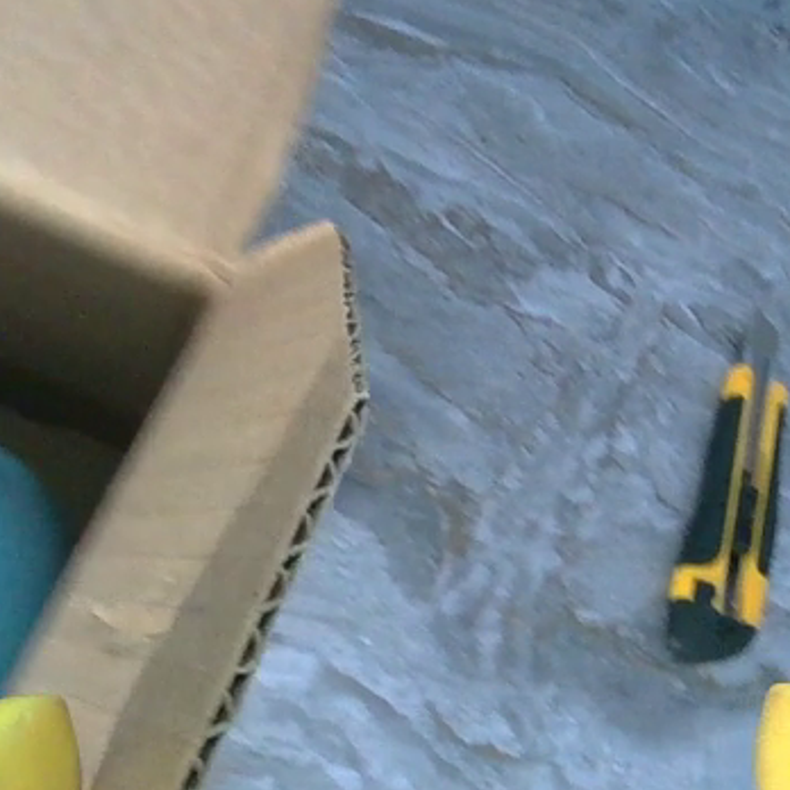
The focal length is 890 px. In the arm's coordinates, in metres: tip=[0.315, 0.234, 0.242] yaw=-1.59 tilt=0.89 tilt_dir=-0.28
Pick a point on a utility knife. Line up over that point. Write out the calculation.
Utility knife: at (729, 514)
Going straight down, the gripper lands at: (211, 774)
Gap right in the image ≈ 0.208 m
Gap up in the image ≈ 0.101 m
Image right, in the arm's axes = (cos(yaw), sin(yaw)) = (cos(-1.59), sin(-1.59)) = (-0.019, -1.000)
Image up, in the arm's axes = (-sin(yaw), cos(yaw)) = (1.000, -0.019)
Move = gap right × image right + gap up × image up = 0.208 × (-0.019, -1.000) + 0.101 × (1.000, -0.019) = (0.097, -0.210) m
Target = tip + move = (0.315, 0.234) + (0.097, -0.210) = (0.412, 0.024) m
Length of the move = √(0.097² + (-0.210)²) = 0.231 m
Lined up before moving (within 0.02 m)? 0.231 ≥ 0.02, so no
